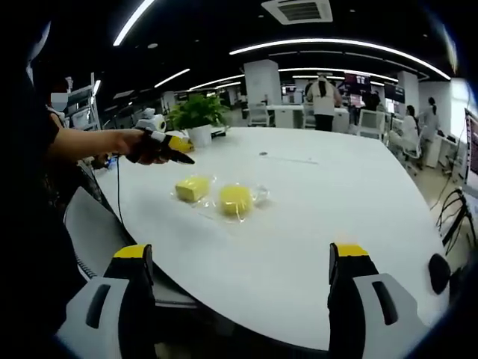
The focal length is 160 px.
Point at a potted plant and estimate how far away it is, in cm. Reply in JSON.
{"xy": [195, 116], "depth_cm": 81.4}
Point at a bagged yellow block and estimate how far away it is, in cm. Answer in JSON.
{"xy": [193, 188], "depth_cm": 42.2}
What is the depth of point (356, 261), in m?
0.065
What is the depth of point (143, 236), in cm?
32.0
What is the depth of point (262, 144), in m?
0.823
